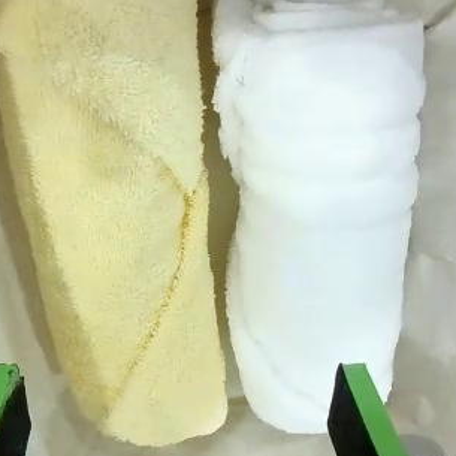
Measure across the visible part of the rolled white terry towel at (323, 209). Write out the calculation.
True span ≈ 7.0 cm
Opposite edges: (239, 209), (413, 209)
Span in the image = 413 - 239 = 174 px
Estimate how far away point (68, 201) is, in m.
0.188
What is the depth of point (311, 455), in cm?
28.9
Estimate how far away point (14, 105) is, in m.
0.171
